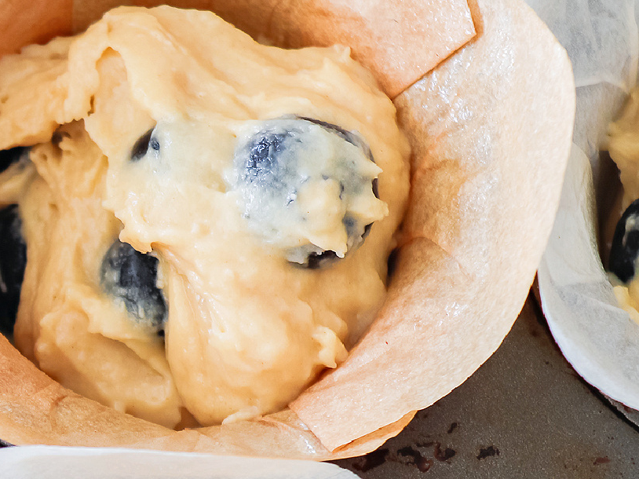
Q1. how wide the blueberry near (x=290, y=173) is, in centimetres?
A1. 1.8 centimetres.

